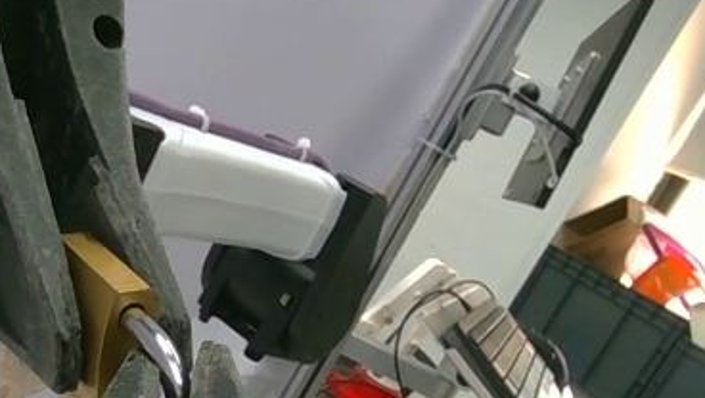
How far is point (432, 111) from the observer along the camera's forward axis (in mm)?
910

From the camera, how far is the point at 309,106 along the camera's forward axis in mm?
855

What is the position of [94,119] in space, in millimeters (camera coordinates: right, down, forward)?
(-56, -17, 176)

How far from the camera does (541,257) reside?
3.070 m

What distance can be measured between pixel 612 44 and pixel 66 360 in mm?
717

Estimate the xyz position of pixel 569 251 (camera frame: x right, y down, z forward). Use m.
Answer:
(0.751, 0.192, 3.084)

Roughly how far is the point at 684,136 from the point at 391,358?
8.435ft

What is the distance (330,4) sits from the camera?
0.831 m

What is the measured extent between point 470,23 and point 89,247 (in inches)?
31.13

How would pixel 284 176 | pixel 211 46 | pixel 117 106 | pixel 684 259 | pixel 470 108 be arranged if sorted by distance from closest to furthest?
1. pixel 117 106
2. pixel 284 176
3. pixel 211 46
4. pixel 470 108
5. pixel 684 259

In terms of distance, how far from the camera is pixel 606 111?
10.224ft

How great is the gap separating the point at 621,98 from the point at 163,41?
259.1cm

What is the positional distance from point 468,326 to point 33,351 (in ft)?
2.307

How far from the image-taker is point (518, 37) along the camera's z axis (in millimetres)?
897

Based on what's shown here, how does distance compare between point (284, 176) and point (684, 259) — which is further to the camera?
point (684, 259)

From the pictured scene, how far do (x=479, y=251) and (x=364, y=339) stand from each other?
2.238 metres

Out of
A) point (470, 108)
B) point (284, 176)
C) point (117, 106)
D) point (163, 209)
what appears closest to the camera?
point (117, 106)

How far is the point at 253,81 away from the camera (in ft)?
2.689

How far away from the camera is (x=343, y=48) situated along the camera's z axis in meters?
0.853

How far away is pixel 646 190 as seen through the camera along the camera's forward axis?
3.237 meters

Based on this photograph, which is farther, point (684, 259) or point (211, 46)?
point (684, 259)

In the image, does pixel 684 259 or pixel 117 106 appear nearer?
pixel 117 106

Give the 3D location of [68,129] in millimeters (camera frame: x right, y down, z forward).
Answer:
(-64, -16, 181)
